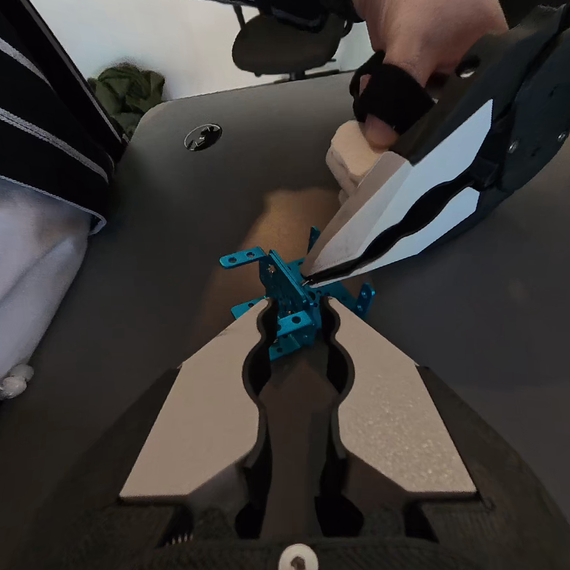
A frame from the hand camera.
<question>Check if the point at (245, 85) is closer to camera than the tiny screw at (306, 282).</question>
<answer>no</answer>
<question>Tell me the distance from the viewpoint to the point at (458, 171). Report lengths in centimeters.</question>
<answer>15.7 centimeters, roughly.</answer>
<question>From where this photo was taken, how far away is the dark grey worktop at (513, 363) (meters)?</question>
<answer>Around 0.151 meters.</answer>
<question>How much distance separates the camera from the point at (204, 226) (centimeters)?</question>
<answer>Roughly 25.7 centimeters from the viewpoint.</answer>
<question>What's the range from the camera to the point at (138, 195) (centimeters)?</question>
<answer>Its depth is about 29.7 centimeters.</answer>
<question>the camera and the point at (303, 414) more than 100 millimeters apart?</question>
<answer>yes</answer>
